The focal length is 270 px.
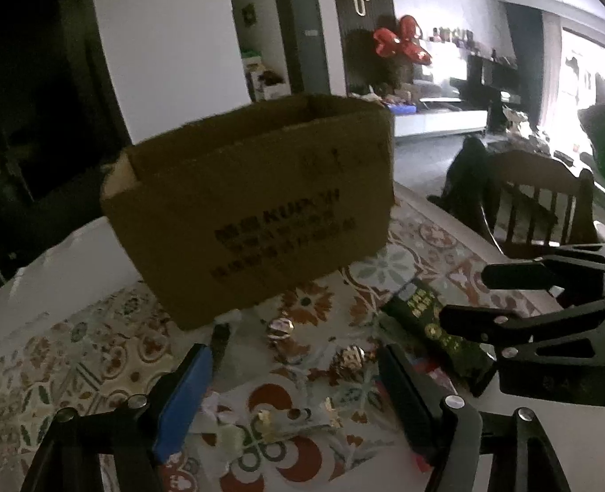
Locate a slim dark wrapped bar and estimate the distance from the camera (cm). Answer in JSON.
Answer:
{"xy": [221, 336], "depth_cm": 21.4}

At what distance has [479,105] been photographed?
8.369 feet

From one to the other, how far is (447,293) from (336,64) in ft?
8.251

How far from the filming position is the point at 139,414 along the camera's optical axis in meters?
0.060

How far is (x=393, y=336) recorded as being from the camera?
21.1 cm

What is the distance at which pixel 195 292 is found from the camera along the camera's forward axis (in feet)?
0.694

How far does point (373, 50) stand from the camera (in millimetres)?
1985

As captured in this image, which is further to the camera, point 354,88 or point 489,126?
point 489,126

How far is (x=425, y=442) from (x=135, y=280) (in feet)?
1.171

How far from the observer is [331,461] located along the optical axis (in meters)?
0.141

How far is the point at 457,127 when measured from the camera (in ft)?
8.071

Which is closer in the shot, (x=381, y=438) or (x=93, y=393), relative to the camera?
(x=381, y=438)

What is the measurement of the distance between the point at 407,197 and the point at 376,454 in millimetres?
329

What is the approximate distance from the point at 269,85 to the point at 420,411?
12.139ft

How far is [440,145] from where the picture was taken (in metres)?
2.535

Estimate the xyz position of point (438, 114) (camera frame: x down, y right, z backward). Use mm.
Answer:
(-1335, 1334, -2240)

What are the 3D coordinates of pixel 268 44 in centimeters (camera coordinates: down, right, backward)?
(-274.4, -42.4, -292.6)

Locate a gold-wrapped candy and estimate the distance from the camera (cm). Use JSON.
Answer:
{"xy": [349, 358], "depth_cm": 18.5}

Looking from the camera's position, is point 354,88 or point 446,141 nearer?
point 354,88
